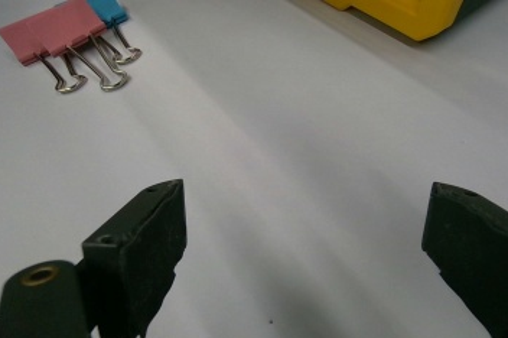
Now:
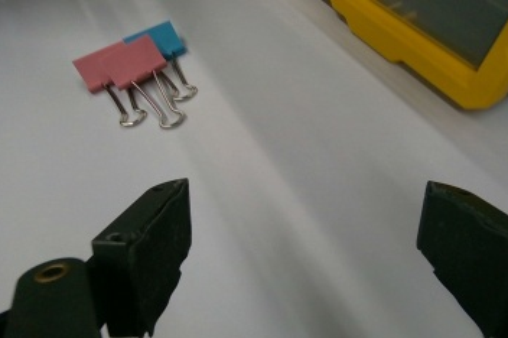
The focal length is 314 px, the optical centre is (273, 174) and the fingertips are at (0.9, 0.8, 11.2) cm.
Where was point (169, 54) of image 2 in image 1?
[109, 20]
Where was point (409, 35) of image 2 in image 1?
out of view
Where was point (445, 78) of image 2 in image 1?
[393, 12]
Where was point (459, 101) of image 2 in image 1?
[411, 34]
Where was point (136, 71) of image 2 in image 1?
[71, 34]
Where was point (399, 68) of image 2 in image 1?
[348, 15]
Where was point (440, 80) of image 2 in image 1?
[390, 15]
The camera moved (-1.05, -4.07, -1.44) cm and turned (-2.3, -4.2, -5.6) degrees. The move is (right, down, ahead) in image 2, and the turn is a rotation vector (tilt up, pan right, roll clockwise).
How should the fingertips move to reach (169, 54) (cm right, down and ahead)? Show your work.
In image 1: (109, 20)
Lens distortion: small
Without the rotation = (109, 20) rotated by (2.3, 4.2, 5.6) degrees = (150, -5)
Shift in y = -5 - 54 = -59 px
Pixels from centre = -5 - 174 = -179 px
Depth = (focal length * move down - pixels from centre * move ahead) / shift = (314 * (-4.07) - (-179) * (-1.44)) / (-59) = (-1277.98 - 257.76) / (-59) = -1535.74 / (-59) = 26.0 cm
Right of the camera = (x - centre x) * depth / focal length = (169 - 273) * 26.0 / 314 = -8.6 cm
Down from the camera = (y - centre y) * depth / focal length = (54 - 174) * 26.0 / 314 = -9.9 cm
From the fingertips = (right, down, depth) - fingertips = (-8.6, -9.9, 26.0) - (0.9, 0.8, 11.2) = (-9.5, -10.7, 14.8) cm
Between the fingers? no
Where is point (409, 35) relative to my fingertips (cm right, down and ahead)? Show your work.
In image 1: out of view, so can't triangulate
Depth by eye ≈ 22.1 cm
Right of the camera = (x - centre x) * depth / focal length = (409 - 273) * 22.1 / 314 = 9.6 cm
Down from the camera = (y - centre y) * depth / focal length = (35 - 174) * 22.1 / 314 = -9.8 cm
From the fingertips = (right, down, depth) - fingertips = (9.6, -9.8, 22.1) - (0.9, 0.8, 11.2) = (8.7, -10.6, 10.9) cm
Between the fingers? no
